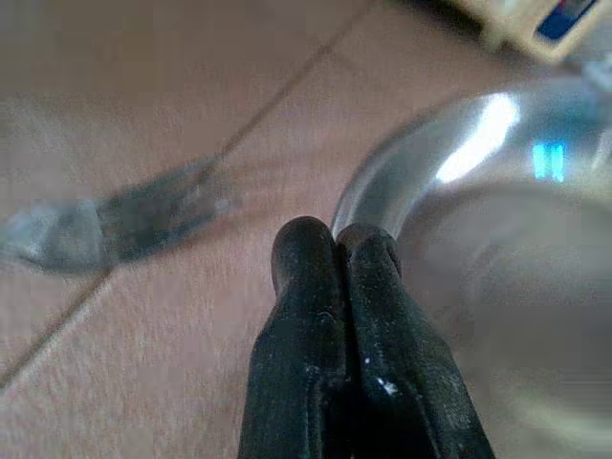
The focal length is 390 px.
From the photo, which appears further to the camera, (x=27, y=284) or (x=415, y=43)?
(x=415, y=43)

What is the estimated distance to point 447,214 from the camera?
0.532 feet

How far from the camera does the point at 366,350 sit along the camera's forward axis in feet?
0.20

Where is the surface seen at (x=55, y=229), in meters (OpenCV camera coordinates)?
(-0.074, 0.000, 0.113)

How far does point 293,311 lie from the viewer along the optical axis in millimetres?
64

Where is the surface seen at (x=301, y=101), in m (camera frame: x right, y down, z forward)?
(-0.003, -0.060, 0.181)

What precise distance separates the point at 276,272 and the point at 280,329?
0.080 feet

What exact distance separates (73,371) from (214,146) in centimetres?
9.0

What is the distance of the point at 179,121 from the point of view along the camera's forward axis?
0.494 ft

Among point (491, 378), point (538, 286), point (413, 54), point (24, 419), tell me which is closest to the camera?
point (24, 419)

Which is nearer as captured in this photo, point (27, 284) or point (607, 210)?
point (27, 284)

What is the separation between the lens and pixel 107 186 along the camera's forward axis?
125mm

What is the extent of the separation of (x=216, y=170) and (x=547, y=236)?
143 mm

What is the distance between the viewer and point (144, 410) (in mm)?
97

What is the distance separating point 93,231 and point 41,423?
0.05 meters

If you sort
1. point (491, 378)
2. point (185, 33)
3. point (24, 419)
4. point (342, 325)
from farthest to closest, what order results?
point (185, 33), point (491, 378), point (24, 419), point (342, 325)

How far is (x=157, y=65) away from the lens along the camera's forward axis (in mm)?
163

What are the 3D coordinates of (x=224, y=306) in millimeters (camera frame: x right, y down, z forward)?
(-26, 24, 118)

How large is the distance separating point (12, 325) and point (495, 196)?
180 millimetres

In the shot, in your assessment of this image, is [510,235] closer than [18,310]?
No

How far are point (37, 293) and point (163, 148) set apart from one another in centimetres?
6.4

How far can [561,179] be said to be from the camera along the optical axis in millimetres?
177

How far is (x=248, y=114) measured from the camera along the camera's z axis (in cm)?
16.5
